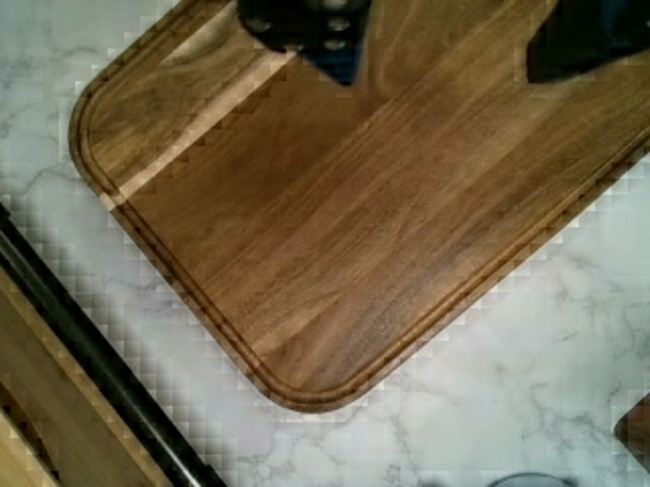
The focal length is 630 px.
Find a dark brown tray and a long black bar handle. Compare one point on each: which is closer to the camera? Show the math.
Dark brown tray: pixel (368, 222), depth: about 45.3 cm
Long black bar handle: pixel (63, 313), depth: about 38.3 cm
Comparison: 38.3 < 45.3
Closer: long black bar handle
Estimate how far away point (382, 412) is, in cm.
45.4
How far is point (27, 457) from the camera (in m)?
0.337
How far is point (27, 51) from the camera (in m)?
0.500
